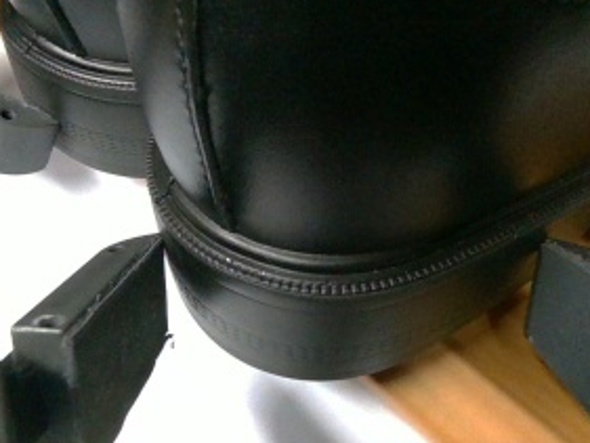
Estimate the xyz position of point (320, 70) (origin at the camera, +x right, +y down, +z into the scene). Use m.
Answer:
(0.003, -0.020, 0.060)

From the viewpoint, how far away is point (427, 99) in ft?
0.208

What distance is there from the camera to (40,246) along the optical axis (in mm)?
164

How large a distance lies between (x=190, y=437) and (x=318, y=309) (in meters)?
0.073

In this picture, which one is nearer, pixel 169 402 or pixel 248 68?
pixel 248 68

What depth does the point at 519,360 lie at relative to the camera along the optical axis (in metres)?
0.121

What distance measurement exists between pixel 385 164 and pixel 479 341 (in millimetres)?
77

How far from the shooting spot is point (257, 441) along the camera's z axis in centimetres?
12.0

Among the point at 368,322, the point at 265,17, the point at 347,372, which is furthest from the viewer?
the point at 347,372

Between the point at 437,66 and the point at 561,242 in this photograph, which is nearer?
the point at 437,66

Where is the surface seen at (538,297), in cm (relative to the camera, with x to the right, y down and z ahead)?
(4.8, 1.5, 8.9)

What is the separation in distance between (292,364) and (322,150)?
4.1 cm

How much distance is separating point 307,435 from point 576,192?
87 mm

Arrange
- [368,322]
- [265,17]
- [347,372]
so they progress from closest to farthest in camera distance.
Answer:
[265,17], [368,322], [347,372]

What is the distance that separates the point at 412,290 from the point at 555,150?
0.129 ft

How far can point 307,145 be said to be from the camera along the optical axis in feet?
0.227

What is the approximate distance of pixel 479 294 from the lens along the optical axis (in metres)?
0.087

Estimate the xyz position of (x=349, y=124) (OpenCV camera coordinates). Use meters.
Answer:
(0.008, -0.014, 0.066)

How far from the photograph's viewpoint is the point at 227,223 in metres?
0.073

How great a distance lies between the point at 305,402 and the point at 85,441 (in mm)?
71

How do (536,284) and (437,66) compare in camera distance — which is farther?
(536,284)

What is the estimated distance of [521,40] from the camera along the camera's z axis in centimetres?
6.0

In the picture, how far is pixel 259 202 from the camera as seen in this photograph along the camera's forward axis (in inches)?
3.00
